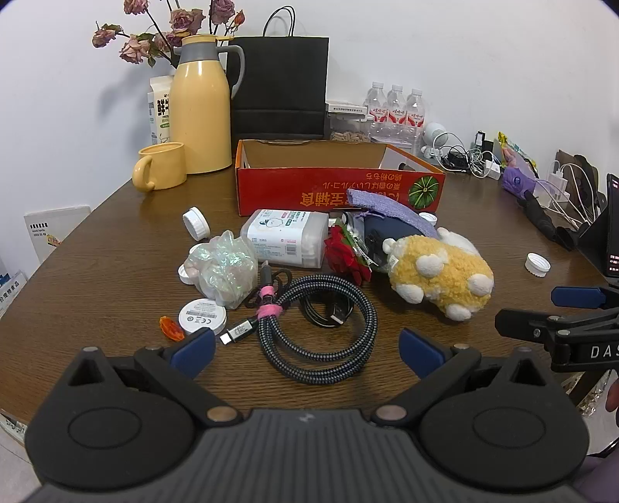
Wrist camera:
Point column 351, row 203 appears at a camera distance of 32.1 centimeters.
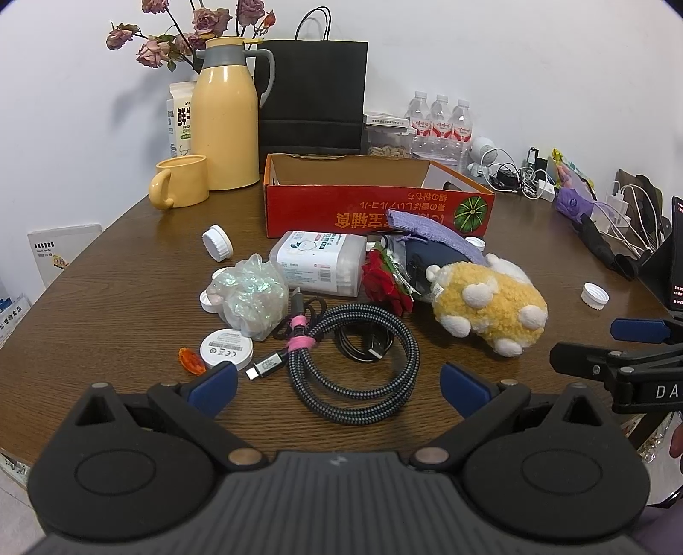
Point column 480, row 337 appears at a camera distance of 26.2 centimeters.
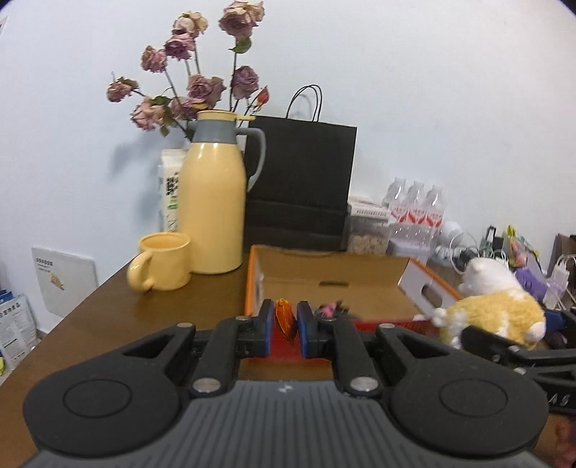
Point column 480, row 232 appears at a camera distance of 75.1 centimeters.
